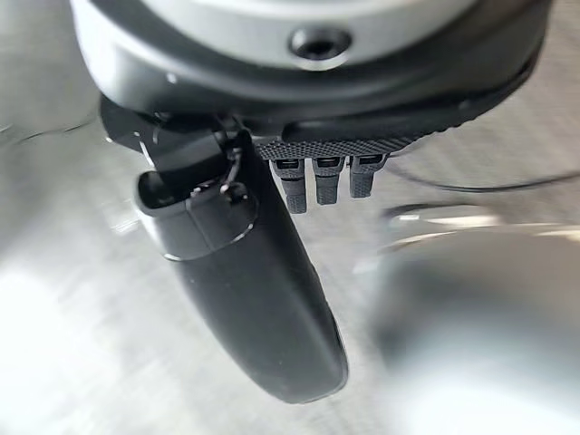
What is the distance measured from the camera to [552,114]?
494 millimetres

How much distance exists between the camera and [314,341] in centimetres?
9.3

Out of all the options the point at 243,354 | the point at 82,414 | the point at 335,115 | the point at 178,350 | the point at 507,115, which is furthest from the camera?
the point at 82,414

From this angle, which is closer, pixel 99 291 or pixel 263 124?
pixel 263 124

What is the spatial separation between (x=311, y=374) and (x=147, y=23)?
10.9 cm

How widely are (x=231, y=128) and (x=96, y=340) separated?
1.16 meters

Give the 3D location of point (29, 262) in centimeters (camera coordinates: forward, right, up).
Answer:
(104.7, -98.8, -13.3)

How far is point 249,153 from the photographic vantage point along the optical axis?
67mm

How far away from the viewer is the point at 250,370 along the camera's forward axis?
3.80 inches

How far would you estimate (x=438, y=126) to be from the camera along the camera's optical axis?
0.218 ft

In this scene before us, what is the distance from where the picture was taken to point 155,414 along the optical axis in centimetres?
87.0

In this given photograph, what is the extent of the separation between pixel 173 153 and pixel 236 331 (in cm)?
5.5

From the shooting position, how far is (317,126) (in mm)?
64

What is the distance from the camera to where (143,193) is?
6.7cm

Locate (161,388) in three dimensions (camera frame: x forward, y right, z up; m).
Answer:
(0.843, -0.387, -0.492)

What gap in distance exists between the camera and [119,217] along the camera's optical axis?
82.2cm

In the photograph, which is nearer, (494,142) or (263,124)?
(263,124)

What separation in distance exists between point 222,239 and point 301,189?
0.10 metres

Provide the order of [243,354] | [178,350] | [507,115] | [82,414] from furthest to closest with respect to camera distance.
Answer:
[82,414], [178,350], [507,115], [243,354]

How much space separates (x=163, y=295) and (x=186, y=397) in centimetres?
30.7

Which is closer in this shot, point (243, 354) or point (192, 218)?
point (192, 218)

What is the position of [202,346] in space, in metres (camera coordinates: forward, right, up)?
(0.758, -0.236, -0.328)

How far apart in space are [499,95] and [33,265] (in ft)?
4.65
